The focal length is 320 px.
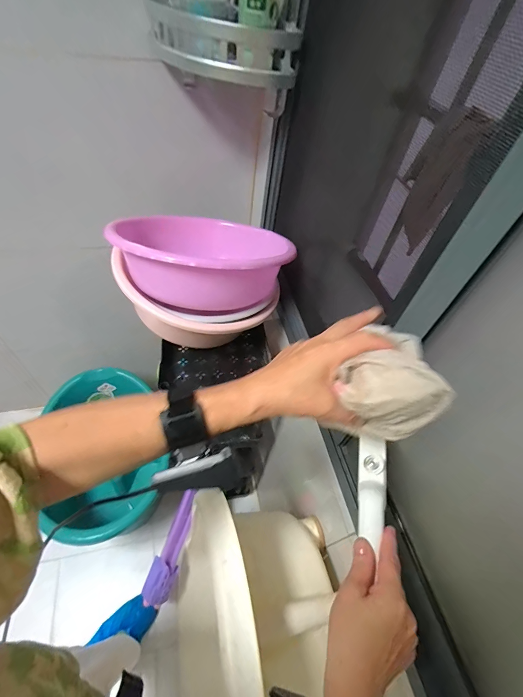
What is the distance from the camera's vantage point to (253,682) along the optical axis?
33.0 cm

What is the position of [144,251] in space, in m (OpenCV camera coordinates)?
(-0.166, -0.138, 0.450)

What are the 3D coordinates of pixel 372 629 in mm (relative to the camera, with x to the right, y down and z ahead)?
(95, 241, 273)

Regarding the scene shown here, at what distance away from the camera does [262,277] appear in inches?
21.25

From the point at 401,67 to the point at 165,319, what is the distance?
24.78 inches

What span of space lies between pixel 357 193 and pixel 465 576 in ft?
2.603

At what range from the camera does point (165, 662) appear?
36.18 inches

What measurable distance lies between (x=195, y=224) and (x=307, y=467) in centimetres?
98.5

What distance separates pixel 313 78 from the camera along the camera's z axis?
54.2cm

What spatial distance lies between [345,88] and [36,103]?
552mm

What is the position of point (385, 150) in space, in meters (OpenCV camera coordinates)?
(0.271, -0.431, 0.694)

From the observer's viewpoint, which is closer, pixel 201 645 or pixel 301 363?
pixel 301 363

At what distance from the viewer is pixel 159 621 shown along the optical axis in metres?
0.985

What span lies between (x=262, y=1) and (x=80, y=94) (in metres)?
0.355

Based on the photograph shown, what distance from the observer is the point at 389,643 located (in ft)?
0.878

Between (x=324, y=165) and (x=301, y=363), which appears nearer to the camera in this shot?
(x=301, y=363)

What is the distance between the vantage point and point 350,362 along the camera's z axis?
0.292m

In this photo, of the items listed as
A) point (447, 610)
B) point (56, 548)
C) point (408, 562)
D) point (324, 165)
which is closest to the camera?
point (408, 562)

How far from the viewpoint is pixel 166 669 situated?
2.986 feet

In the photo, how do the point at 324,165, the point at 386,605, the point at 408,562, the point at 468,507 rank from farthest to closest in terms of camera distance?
the point at 324,165
the point at 468,507
the point at 408,562
the point at 386,605

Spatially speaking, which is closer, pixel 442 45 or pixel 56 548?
pixel 442 45

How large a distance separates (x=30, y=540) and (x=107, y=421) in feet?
0.303

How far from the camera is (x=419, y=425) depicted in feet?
0.919
